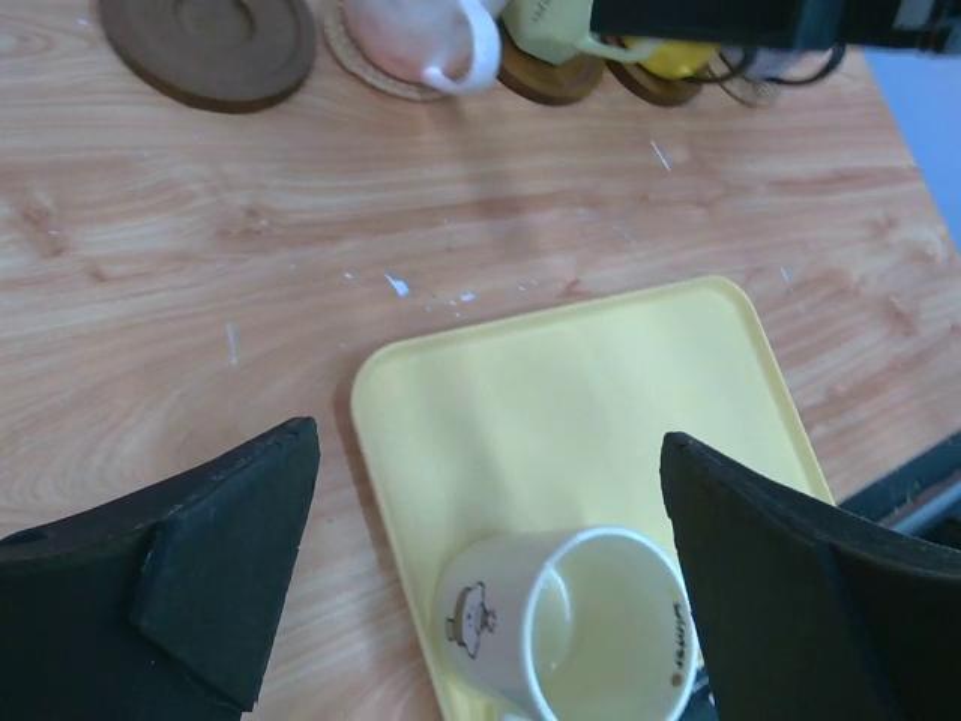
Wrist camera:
The along-axis distance from the fingertips to the yellow rectangular tray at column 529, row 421 works out to 11.2 cm.
The lateral move that lines the hand up with the yellow rectangular tray is 2.1 cm to the right.
